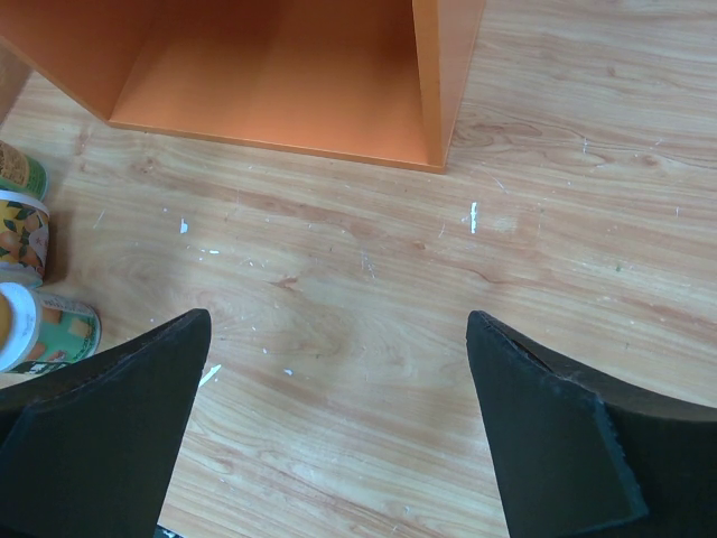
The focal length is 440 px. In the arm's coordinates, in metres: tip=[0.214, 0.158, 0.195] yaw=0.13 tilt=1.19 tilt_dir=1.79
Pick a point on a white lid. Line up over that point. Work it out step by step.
White lid: pixel (24, 335)
Where the gripper would land: (398, 369)
Gap right in the picture: about -0.266 m
Gap up in the picture: about 0.021 m
Picture right, in the arm's axes = (cos(yaw), sin(yaw)) = (cos(0.13), sin(0.13)) = (0.992, 0.130)
Picture up, in the arm's axes = (-sin(yaw), cos(yaw)) = (-0.130, 0.992)
Move = gap right * picture right + gap up * picture up = -0.266 * (0.992, 0.130) + 0.021 * (-0.130, 0.992) = (-0.267, -0.014) m
New position = tip + move = (0.214, 0.158) + (-0.267, -0.014) = (-0.053, 0.144) m
Distance to move = sqrt((-0.267)^2 + (-0.014)^2) = 0.267 m
Lined up before moving (within 0.02 m)? 0.267 >= 0.02, so no
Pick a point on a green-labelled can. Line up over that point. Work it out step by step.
Green-labelled can: pixel (24, 174)
Where the gripper would land: (398, 369)
Gap right in the picture: about -0.353 m
Gap up in the picture: about 0.183 m
Picture right, in the arm's axes = (cos(yaw), sin(yaw)) = (cos(0.13), sin(0.13)) = (0.992, 0.130)
Picture up, in the arm's axes = (-sin(yaw), cos(yaw)) = (-0.130, 0.992)
Move = gap right * picture right + gap up * picture up = -0.353 * (0.992, 0.130) + 0.183 * (-0.130, 0.992) = (-0.374, 0.136) m
New position = tip + move = (0.214, 0.158) + (-0.374, 0.136) = (-0.160, 0.294) m
Distance to move = sqrt((-0.374)^2 + 0.136^2) = 0.398 m
Lined up before moving (within 0.02 m)? 0.398 >= 0.02, so no
